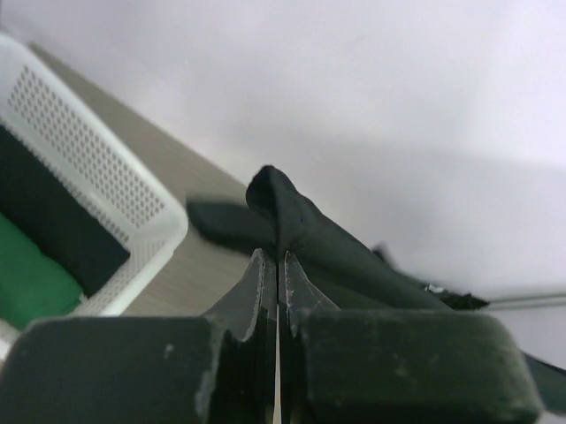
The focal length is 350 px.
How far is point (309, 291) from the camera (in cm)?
9.5
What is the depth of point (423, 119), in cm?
51.1
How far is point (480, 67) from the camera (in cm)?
42.8
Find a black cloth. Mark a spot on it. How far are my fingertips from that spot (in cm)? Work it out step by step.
Where the fingertips would meet: pixel (276, 256), depth ≈ 14.9 cm
Black cloth: pixel (36, 202), depth ≈ 42.2 cm
Forward = object depth − fingertip depth = 42.2 − 14.9 = 27.3 cm
Right of the fingertips ≈ -30.1 cm
Down from the fingertips ≈ -3.2 cm
Distance = √(forward² + right² + down²) = √(27.3² + (-30.1)² + (-3.2)²) = 40.8 cm
